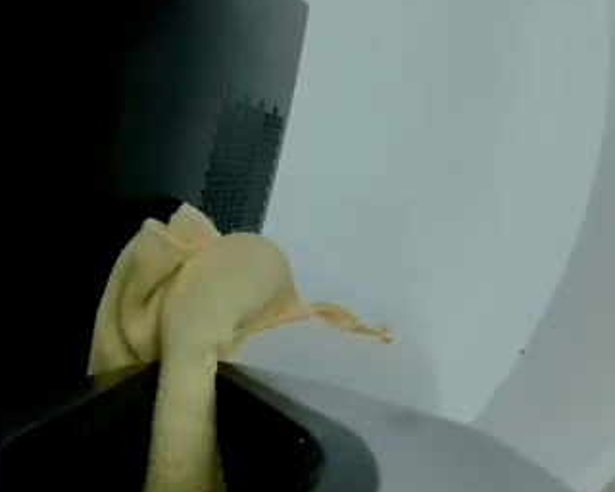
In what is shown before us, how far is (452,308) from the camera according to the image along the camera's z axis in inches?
16.31

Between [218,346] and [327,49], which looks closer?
[218,346]

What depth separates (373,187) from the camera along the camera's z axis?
0.43 metres

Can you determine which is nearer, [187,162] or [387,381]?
[187,162]

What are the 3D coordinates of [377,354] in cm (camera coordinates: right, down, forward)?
(11.2, 16.3, 45.7)

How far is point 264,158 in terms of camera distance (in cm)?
15.4

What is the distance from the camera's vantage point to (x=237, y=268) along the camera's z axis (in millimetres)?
115

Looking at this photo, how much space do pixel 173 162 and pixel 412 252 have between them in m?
0.39

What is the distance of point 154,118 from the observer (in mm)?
80

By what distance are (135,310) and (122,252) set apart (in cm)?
2.4

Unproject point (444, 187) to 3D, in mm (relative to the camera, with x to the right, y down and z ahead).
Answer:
(187, -74, 401)

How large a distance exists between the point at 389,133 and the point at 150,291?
402mm

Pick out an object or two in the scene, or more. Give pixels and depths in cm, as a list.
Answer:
- cloth (193,291): 10.3 cm

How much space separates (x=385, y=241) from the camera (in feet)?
1.43

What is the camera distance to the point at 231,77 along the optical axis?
0.359ft

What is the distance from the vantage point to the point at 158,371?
0.09 m

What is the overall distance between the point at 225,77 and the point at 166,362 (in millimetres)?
115
